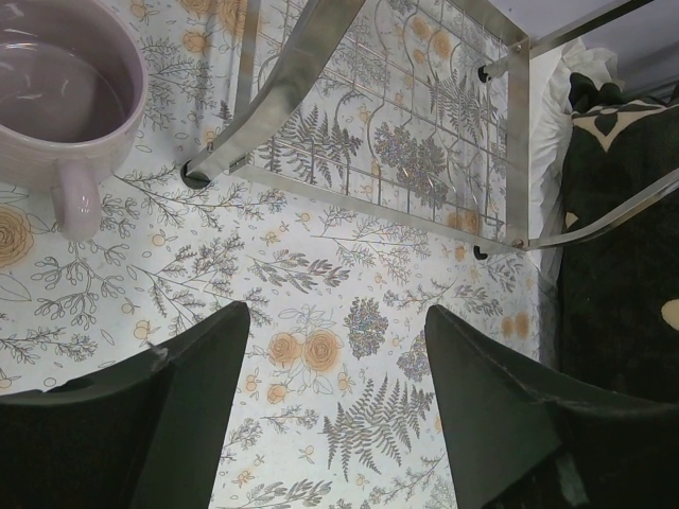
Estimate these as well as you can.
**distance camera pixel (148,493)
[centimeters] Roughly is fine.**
8

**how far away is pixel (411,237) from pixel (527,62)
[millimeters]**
288

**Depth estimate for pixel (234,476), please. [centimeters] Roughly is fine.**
33

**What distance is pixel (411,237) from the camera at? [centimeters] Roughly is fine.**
48

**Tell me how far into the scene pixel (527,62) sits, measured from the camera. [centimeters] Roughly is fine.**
53

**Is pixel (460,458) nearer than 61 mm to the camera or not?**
No

